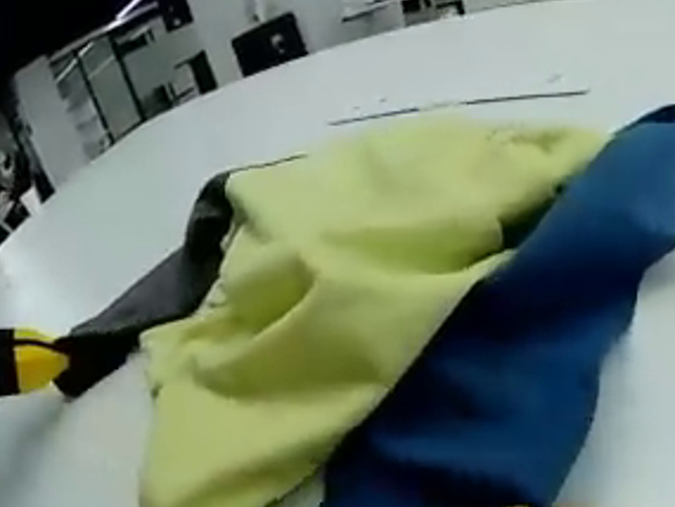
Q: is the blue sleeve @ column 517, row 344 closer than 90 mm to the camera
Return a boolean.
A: False
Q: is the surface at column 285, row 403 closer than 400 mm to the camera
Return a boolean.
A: True
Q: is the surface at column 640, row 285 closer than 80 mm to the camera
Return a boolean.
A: False
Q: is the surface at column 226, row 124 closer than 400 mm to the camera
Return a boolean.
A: False
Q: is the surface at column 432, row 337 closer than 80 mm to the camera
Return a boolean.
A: False
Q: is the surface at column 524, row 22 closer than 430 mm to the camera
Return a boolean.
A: False
